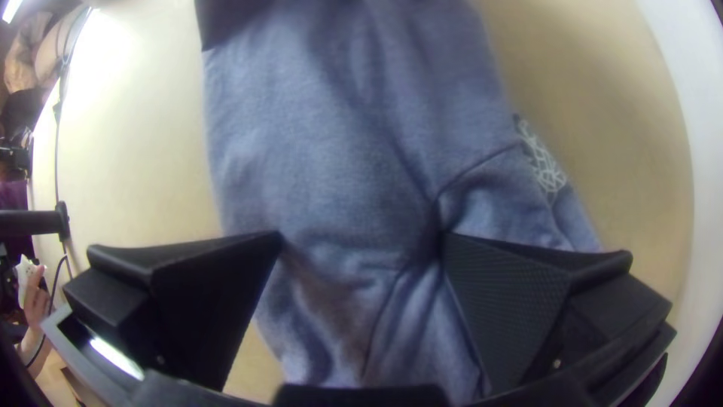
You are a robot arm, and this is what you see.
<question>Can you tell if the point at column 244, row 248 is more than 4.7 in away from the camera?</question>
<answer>no</answer>
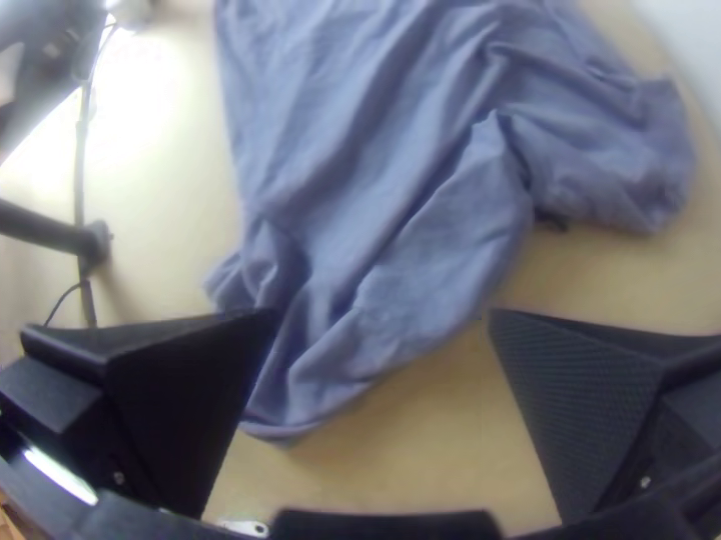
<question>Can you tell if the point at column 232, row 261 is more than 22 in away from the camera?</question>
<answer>no</answer>
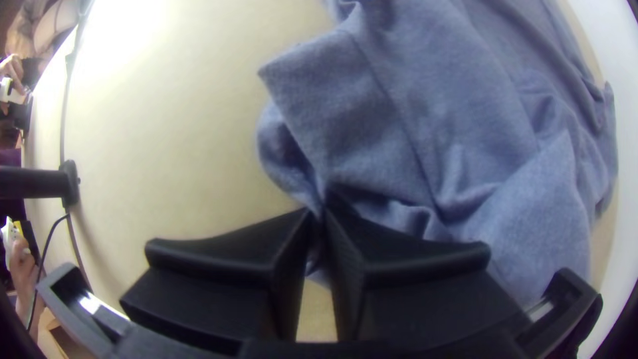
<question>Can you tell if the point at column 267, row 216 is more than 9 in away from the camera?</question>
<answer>no</answer>
